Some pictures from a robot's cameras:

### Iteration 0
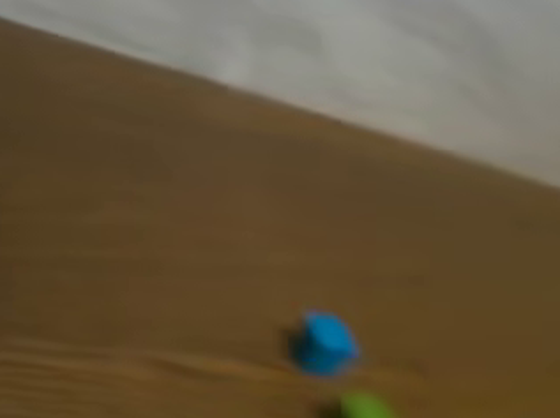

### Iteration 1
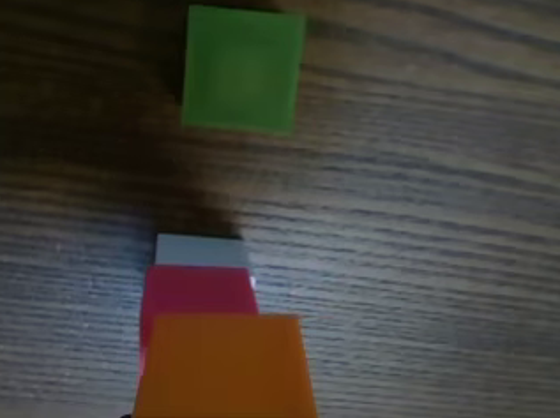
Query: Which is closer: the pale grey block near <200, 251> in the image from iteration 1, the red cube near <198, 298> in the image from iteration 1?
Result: the red cube
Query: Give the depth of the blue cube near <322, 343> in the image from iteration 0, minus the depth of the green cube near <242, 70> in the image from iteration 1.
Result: 22.5 cm
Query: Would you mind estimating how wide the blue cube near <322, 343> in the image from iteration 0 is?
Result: ~4.0 cm
